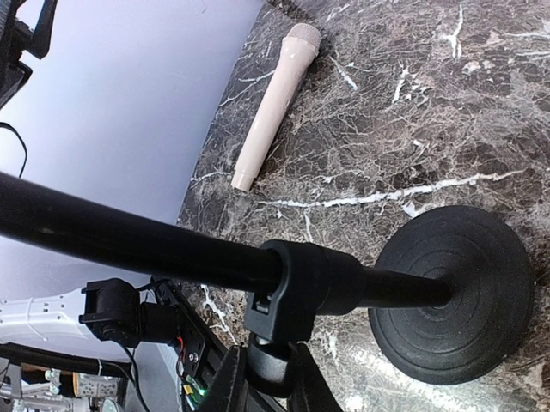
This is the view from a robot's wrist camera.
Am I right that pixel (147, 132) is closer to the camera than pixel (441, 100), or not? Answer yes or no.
No
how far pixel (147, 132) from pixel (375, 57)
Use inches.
18.1 inches
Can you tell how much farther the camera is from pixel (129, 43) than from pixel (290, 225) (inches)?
7.9 inches
